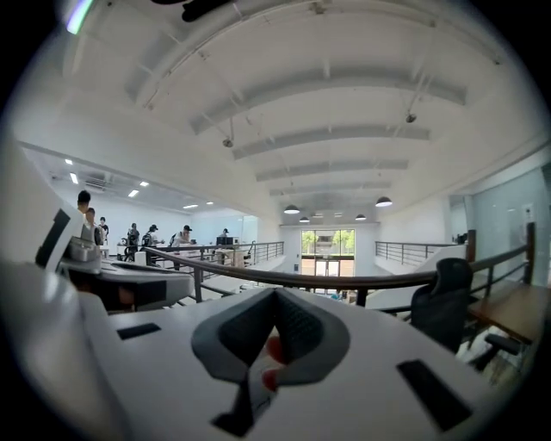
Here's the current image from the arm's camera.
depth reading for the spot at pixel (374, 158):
3.29 m
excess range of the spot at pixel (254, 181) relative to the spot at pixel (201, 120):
2.81 m
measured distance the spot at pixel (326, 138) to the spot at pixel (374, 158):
1.96 m
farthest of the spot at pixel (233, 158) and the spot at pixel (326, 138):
the spot at pixel (233, 158)
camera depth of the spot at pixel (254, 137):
2.93 m
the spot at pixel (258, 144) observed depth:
3.23 m
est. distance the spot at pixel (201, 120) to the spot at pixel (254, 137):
1.32 m
